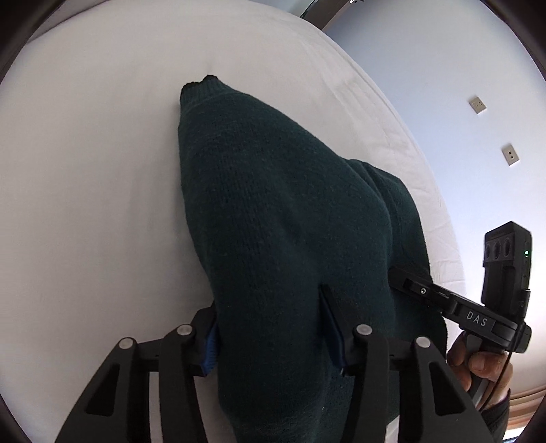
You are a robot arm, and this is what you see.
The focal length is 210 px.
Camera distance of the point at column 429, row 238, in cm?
Depth: 26.6 cm.
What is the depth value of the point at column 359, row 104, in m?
Approximately 0.318 m.
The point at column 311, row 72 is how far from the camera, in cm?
Around 29.2 cm.
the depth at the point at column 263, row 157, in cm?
It's 10.5 cm away.
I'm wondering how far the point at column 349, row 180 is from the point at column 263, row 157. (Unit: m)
Straight line: 0.063 m.
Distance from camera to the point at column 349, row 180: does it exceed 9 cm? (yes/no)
yes
